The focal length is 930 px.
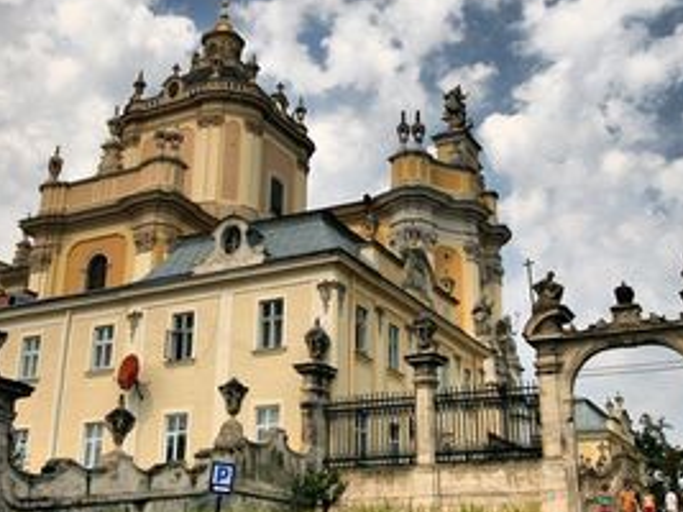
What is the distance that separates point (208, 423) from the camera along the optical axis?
28.7 metres

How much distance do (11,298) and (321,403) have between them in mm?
19513

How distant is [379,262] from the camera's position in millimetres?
32519

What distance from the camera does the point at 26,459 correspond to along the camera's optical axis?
31571mm

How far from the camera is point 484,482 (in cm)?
2124

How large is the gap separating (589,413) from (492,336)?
20.9m

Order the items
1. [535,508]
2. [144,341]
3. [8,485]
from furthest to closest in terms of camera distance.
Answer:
[144,341]
[535,508]
[8,485]

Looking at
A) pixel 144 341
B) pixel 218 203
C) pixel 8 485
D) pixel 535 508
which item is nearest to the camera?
pixel 8 485

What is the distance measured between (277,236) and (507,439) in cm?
1255

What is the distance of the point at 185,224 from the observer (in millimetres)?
39845

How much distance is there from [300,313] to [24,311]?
11576mm

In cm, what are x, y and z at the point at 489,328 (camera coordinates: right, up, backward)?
(653, -320, -4108)

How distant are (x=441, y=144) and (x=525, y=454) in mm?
28406

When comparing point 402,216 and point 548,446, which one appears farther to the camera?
point 402,216

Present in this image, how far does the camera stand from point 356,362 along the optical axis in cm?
2897

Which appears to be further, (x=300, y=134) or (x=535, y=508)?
(x=300, y=134)

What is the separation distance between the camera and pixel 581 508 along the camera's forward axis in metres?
20.7

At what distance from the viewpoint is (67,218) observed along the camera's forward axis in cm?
4113

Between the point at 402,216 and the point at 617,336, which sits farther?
the point at 402,216

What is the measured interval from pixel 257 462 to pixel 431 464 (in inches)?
165

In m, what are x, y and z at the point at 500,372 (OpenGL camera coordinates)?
(6.83, -5.00, -40.24)

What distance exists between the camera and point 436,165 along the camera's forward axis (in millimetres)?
44641

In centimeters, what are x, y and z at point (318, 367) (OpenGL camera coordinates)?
(-58, -277, -2326)
